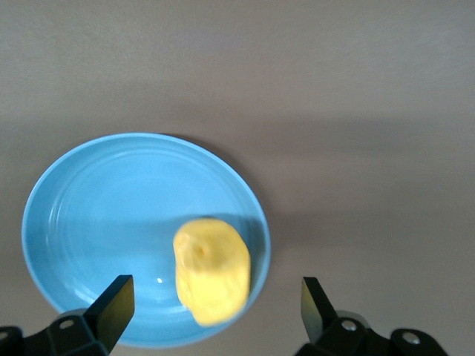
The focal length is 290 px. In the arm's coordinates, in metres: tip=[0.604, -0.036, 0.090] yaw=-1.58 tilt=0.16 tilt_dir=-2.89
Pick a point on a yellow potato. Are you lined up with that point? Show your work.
Yellow potato: at (213, 271)
Spot straight below the gripper: (221, 234)
Offset right in the image: about -0.006 m
Offset up in the image: about -0.022 m
Image right, in the arm's axes = (cos(yaw), sin(yaw)) = (cos(-1.58), sin(-1.58)) = (-0.009, -1.000)
Image up, in the arm's axes = (-sin(yaw), cos(yaw)) = (1.000, -0.009)
Move = offset right * image right + offset up * image up = -0.006 * (-0.009, -1.000) + (-0.022) * (1.000, -0.009) = (-0.022, 0.006) m
Goal = tip + move = (0.604, -0.036) + (-0.022, 0.006) = (0.582, -0.030) m
Distance to move = sqrt((-0.022)^2 + 0.006^2) = 0.023 m
Lined up (within 0.02 m)? 0.023 >= 0.02, so no
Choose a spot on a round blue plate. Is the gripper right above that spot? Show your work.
Round blue plate: at (97, 215)
Spot straight below the gripper: (221, 234)
Offset right in the image: about -0.107 m
Offset up in the image: about 0.005 m
Image right, in the arm's axes = (cos(yaw), sin(yaw)) = (cos(-1.58), sin(-1.58)) = (-0.009, -1.000)
Image up, in the arm's axes = (-sin(yaw), cos(yaw)) = (1.000, -0.009)
Move = offset right * image right + offset up * image up = -0.107 * (-0.009, -1.000) + 0.005 * (1.000, -0.009) = (0.006, 0.107) m
Goal = tip + move = (0.604, -0.036) + (0.006, 0.107) = (0.610, 0.071) m
Distance to move = sqrt(0.006^2 + 0.107^2) = 0.107 m
Lined up (within 0.02 m)? 0.107 >= 0.02, so no
